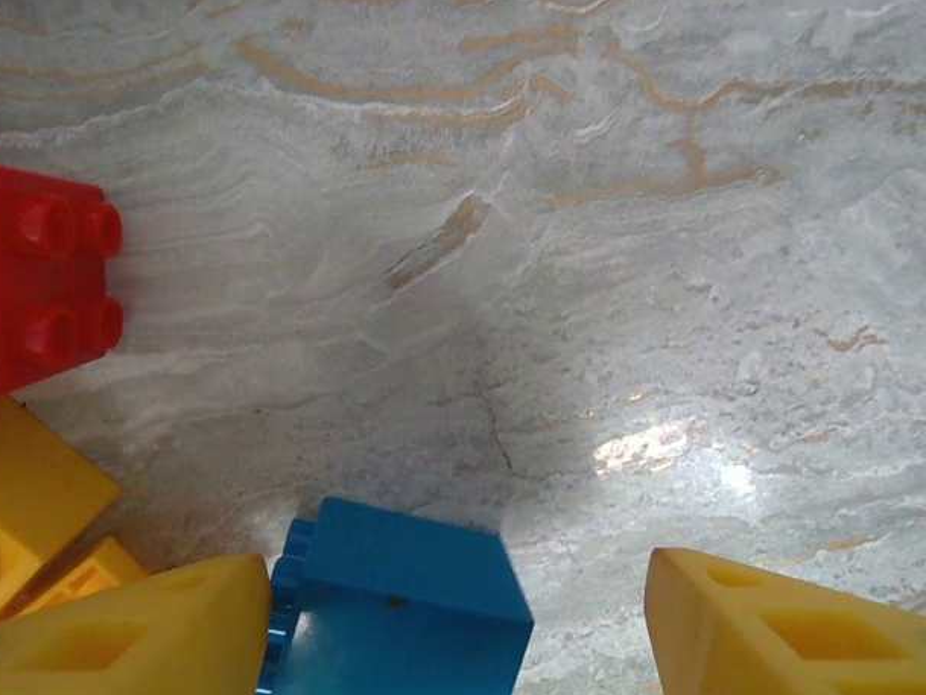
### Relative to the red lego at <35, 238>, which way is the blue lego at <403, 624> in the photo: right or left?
Right

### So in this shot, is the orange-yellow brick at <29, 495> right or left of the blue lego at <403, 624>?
Left

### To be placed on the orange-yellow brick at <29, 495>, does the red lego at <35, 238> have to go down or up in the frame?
Down

